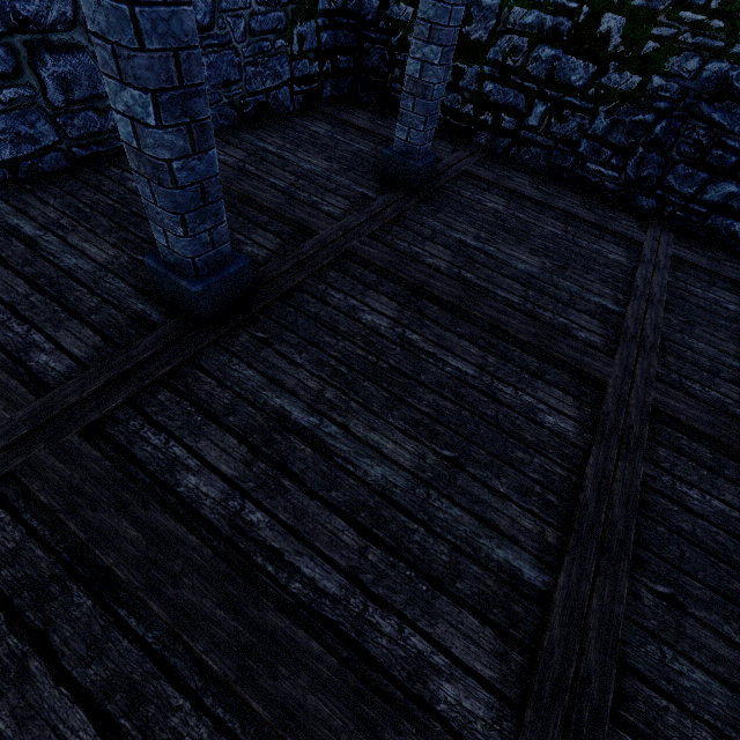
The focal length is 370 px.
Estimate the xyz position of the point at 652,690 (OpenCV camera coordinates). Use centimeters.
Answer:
(135, 154, 177)

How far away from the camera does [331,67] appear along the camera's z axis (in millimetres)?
6324

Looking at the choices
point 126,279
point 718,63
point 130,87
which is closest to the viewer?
point 130,87

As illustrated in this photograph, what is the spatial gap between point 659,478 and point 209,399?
10.2 feet

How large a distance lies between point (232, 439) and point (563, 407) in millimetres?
2399

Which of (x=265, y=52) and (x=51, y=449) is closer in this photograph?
(x=51, y=449)

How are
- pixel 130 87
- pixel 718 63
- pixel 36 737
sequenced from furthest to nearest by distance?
pixel 718 63 → pixel 130 87 → pixel 36 737

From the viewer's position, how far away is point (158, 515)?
191cm

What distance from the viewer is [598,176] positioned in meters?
5.63

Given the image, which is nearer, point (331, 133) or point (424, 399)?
point (424, 399)

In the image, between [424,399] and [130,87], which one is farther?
[424,399]

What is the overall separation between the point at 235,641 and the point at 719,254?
22.8 ft

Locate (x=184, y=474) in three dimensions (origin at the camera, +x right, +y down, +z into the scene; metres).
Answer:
(-1.05, 0.59, 2.09)

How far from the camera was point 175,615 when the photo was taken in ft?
5.43

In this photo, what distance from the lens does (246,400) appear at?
247cm

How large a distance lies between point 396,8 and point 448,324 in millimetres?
5948

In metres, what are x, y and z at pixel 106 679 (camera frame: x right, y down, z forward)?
(-1.08, 1.27, 1.52)

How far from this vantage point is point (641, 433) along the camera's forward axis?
2.75 meters

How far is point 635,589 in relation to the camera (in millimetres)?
2061

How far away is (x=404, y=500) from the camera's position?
2.19 metres

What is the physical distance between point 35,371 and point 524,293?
158 inches

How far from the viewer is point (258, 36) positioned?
16.3 feet

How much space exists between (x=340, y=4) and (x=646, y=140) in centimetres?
503
